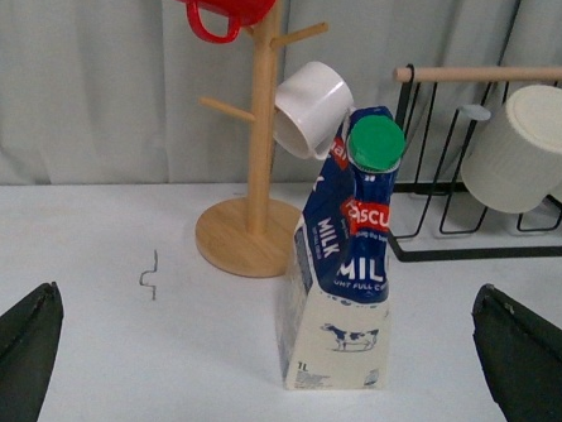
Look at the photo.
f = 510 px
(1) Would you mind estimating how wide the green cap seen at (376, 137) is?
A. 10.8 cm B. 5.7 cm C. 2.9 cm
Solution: C
